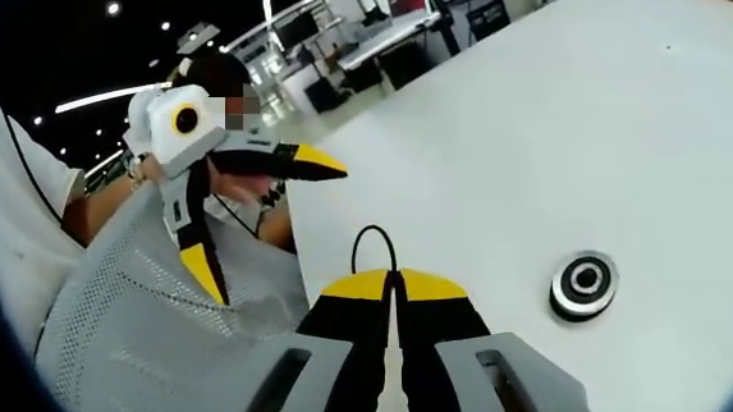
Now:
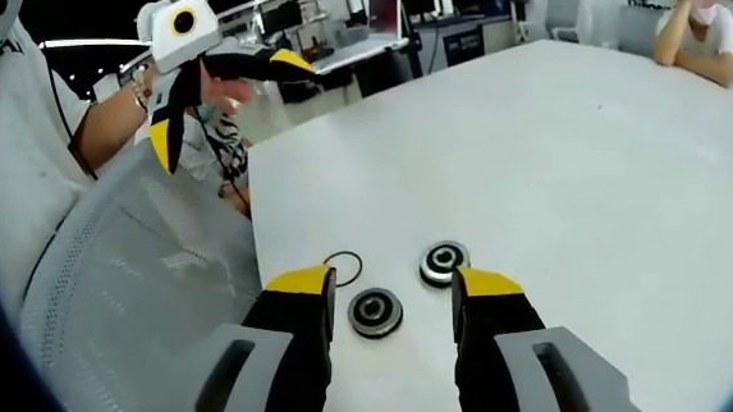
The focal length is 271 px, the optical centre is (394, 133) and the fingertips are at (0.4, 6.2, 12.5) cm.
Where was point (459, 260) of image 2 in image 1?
[607, 278]
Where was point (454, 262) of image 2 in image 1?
[601, 284]
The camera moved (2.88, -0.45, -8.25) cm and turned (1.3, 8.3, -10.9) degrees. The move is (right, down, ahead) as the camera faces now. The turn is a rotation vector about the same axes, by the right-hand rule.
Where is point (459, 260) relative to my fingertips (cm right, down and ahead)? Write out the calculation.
In image 1: (607, 278)
Lens distortion: too large to triangulate
Depth ≈ 19.6 cm
Right of the camera ≈ 5.2 cm
Down from the camera ≈ 10.2 cm
From the fingertips = (right, down, depth) − fingertips = (5.2, 10.2, 19.6) − (0.4, 6.2, 12.5) = (4.8, 4.0, 7.1) cm
Is that point where the fingertips would close? no
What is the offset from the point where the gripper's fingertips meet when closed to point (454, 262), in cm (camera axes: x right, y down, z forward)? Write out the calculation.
In image 1: (601, 284)
Lens distortion: too large to triangulate
Depth ≈ 19.6 cm
Right of the camera ≈ 4.8 cm
Down from the camera ≈ 10.4 cm
From the fingertips = (right, down, depth) − fingertips = (4.8, 10.4, 19.6) − (0.4, 6.2, 12.5) = (4.4, 4.2, 7.1) cm
Is that point where the fingertips would close? no
